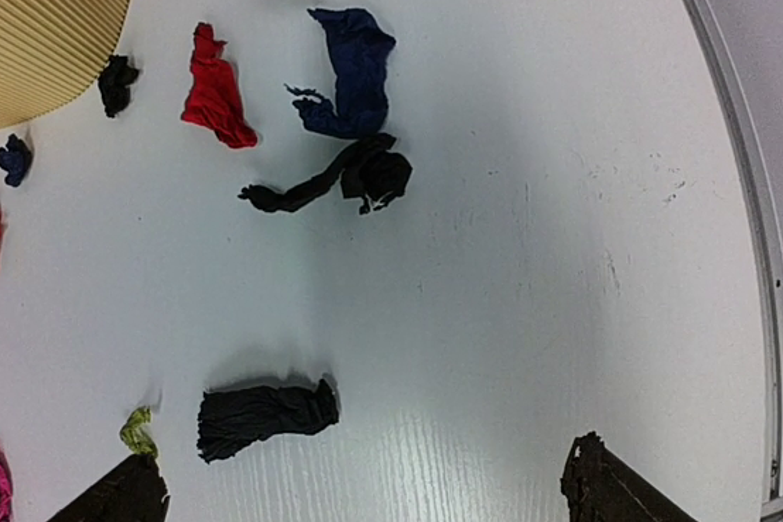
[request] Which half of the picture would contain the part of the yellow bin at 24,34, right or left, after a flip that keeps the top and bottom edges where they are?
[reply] Right.
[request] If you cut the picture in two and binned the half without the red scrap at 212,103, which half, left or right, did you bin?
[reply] Right.
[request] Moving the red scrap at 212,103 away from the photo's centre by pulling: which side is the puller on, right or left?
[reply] Left.
